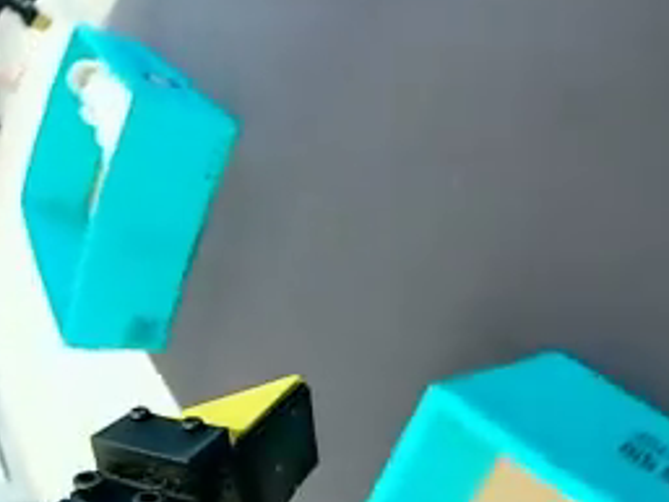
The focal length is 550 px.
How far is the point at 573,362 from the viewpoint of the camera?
324 millimetres

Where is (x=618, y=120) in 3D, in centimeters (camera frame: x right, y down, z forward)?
(18.1, -8.3, 31.4)

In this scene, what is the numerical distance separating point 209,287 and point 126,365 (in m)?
2.079

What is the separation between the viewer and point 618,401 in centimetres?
28.3

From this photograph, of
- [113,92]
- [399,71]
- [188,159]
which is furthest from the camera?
[113,92]

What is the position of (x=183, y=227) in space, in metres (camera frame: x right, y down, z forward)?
(-0.174, -0.022, 0.615)

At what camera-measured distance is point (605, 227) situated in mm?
317

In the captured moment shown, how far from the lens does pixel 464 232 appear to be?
1.279 feet

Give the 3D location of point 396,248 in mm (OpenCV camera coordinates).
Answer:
(49, -2, 432)

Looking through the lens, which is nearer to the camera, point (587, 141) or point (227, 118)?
point (587, 141)

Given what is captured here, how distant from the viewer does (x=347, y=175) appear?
476 mm

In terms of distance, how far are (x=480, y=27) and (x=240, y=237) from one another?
0.321 m

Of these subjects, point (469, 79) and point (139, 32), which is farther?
point (139, 32)

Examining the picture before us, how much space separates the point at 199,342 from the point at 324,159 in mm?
270

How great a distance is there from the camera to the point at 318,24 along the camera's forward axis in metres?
0.527

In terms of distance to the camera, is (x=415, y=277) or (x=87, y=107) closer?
(x=415, y=277)

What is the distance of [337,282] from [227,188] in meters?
0.197

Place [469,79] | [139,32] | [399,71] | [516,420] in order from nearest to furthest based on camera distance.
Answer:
[516,420], [469,79], [399,71], [139,32]

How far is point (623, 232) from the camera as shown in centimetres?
30.9

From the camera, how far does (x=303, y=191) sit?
1.684 ft

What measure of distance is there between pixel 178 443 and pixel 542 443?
17.7cm

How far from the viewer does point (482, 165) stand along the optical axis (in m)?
0.383

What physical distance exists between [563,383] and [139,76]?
1.699 ft
